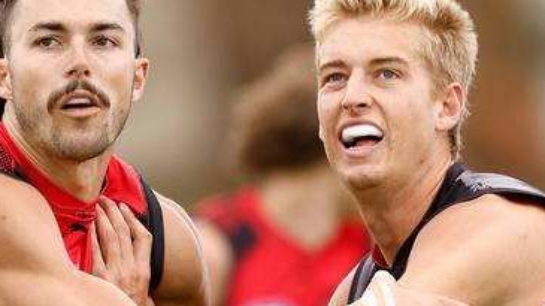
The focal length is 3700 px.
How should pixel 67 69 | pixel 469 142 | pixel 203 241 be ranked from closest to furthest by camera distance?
pixel 67 69 → pixel 203 241 → pixel 469 142

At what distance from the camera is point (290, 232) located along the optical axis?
18153mm

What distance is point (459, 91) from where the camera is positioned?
484 inches

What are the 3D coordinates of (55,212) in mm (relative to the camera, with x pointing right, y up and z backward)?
(-687, -190, -11723)

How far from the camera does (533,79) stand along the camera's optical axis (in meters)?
50.4

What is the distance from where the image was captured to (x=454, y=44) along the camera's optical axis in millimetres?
12265

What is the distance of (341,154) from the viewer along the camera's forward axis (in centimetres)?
1191

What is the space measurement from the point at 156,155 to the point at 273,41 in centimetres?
768

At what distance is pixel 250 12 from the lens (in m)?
44.8

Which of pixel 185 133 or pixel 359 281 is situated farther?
pixel 185 133

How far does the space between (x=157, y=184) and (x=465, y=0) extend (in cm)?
758

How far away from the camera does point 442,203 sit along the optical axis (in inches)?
463

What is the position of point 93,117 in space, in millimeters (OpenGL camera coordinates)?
(-559, 112, -11532)

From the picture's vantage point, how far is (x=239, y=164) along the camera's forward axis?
1892cm

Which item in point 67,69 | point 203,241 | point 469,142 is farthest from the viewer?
point 469,142

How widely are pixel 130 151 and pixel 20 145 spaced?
38539 millimetres

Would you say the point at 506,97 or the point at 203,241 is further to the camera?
the point at 506,97

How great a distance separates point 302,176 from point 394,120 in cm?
645

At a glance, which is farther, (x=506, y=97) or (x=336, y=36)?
(x=506, y=97)

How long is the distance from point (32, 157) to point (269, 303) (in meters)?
6.24

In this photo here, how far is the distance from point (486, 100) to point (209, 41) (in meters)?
4.58

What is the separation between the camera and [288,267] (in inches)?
708

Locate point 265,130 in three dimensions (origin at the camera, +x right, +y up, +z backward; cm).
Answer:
(-4, 11, -1830)
